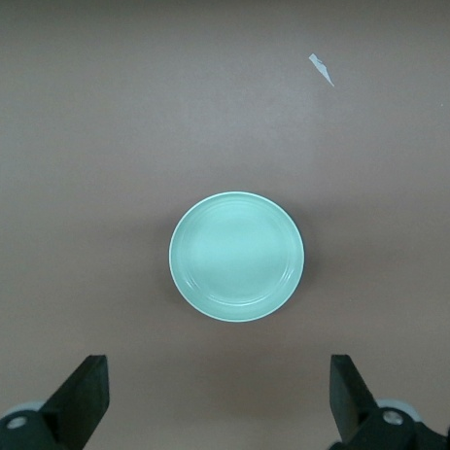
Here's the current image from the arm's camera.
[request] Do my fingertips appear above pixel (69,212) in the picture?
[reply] no
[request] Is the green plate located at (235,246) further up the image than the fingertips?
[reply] yes
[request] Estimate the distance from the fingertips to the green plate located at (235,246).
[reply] approximately 40.6 cm
